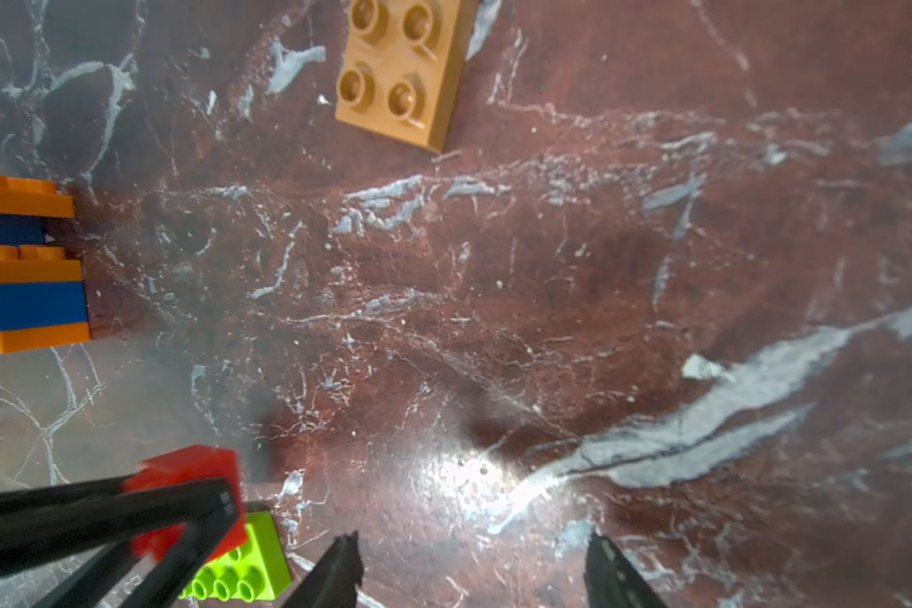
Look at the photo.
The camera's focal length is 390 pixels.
Q1. Is the fingertip distance to the lime-green brick at x=248, y=574 shorter than 22 centimetres?
1) No
2) Yes
A1. 2) Yes

